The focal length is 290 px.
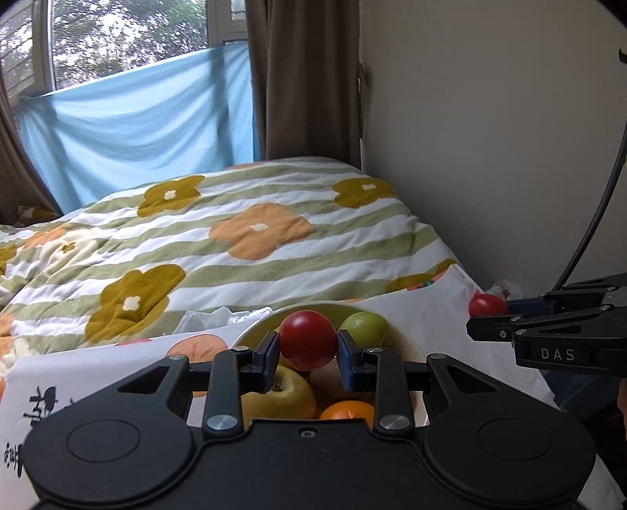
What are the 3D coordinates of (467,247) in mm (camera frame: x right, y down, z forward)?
(541, -86, 894)

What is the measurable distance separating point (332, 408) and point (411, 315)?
18.4 centimetres

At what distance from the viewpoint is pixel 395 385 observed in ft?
0.264

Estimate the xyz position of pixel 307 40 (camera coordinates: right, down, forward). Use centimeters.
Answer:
(-0.6, -104.7, 101.6)

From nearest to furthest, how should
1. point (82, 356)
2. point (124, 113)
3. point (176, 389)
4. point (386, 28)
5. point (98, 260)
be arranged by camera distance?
point (176, 389) → point (82, 356) → point (98, 260) → point (386, 28) → point (124, 113)

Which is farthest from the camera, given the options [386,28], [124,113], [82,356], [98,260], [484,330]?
[124,113]

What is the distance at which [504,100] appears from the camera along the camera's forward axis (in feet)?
1.820

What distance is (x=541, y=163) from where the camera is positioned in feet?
1.713

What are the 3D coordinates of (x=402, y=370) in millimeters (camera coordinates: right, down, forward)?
(31, 33, 90)

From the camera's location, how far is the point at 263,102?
1.230m

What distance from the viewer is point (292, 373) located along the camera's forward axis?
23.0 cm

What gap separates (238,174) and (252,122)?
0.477 metres

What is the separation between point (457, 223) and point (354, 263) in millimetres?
475

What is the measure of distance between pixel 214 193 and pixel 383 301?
840 millimetres

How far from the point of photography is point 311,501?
0.040 meters

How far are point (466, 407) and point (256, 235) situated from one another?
785mm

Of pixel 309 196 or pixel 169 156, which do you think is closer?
pixel 309 196

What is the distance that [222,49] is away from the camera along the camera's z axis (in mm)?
1072

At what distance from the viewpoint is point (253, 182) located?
1059mm

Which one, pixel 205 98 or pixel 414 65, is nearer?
pixel 414 65

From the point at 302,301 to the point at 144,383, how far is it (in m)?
0.551

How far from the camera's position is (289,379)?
224 mm

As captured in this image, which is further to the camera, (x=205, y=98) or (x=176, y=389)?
(x=205, y=98)
